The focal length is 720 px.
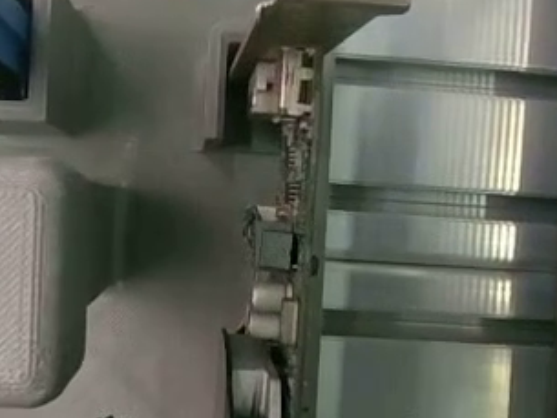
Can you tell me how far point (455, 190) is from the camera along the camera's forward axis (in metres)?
0.23

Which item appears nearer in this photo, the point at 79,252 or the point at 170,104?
the point at 79,252

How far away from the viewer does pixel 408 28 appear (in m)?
0.23

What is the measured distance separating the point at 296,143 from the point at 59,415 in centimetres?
11.9

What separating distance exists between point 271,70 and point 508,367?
137 mm

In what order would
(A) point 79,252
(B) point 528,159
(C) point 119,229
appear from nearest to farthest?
1. (A) point 79,252
2. (C) point 119,229
3. (B) point 528,159

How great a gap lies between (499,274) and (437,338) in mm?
29

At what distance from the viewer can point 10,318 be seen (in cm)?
7.6

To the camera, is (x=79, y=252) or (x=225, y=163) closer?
(x=79, y=252)

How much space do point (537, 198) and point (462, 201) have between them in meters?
0.02

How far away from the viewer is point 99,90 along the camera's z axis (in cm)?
21.4

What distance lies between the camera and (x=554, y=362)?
0.23 meters

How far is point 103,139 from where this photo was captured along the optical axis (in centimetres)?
21.5

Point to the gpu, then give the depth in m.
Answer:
(298, 201), 0.153 m

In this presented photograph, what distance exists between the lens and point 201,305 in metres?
0.22

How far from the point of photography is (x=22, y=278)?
76 millimetres

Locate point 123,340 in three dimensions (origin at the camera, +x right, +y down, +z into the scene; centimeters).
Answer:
(-4.8, 4.0, 21.7)

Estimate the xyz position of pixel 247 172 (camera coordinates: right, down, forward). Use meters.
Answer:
(-0.010, -0.011, 0.220)
